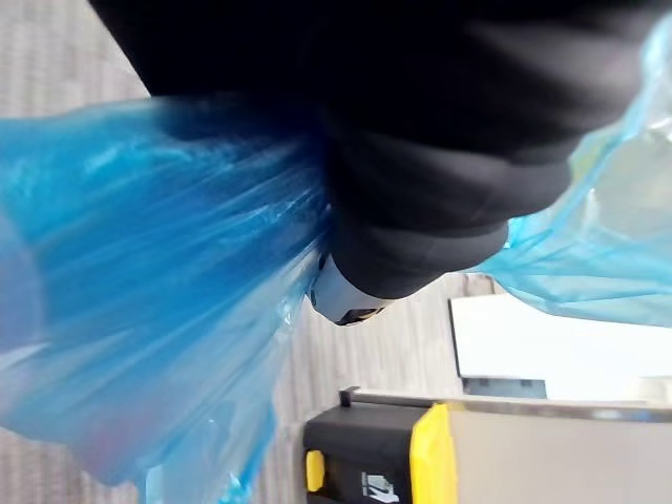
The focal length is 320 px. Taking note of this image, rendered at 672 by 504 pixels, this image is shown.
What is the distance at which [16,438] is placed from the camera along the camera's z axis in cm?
50.4

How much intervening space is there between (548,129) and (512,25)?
37 mm

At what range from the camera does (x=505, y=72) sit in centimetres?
10.0

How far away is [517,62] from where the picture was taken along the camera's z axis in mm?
98

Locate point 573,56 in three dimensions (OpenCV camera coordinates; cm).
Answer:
(7.2, -6.4, 9.8)

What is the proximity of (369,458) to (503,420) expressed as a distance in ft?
1.530

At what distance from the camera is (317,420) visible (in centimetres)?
105.9

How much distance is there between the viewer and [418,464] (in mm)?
885

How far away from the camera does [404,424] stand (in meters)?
0.973

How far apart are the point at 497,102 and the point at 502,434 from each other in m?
1.232

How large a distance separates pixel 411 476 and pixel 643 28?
108.4 cm

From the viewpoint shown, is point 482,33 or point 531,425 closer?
point 482,33

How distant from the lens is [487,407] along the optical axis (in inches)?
42.54

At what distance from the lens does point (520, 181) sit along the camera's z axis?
12.8 cm

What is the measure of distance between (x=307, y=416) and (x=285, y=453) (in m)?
0.121

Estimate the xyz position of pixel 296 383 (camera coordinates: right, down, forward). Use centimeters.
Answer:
(-14.8, 38.7, 100.9)

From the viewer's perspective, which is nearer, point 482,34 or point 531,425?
point 482,34

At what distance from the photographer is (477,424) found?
108.9 centimetres

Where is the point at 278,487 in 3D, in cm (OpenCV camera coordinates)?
(-18.6, 65.4, 92.1)

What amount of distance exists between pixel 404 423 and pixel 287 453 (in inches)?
14.48
